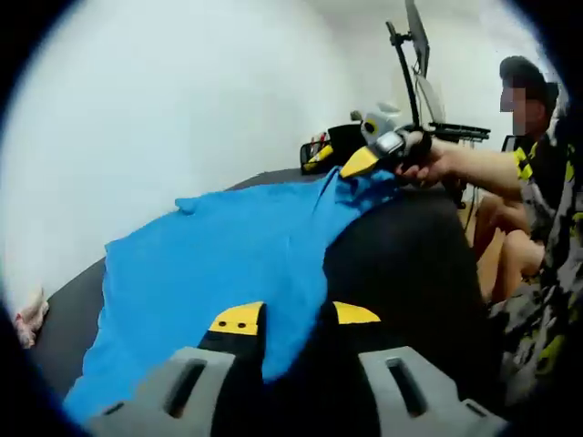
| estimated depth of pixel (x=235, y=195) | 19 inches |
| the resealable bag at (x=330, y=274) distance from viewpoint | not in the image |
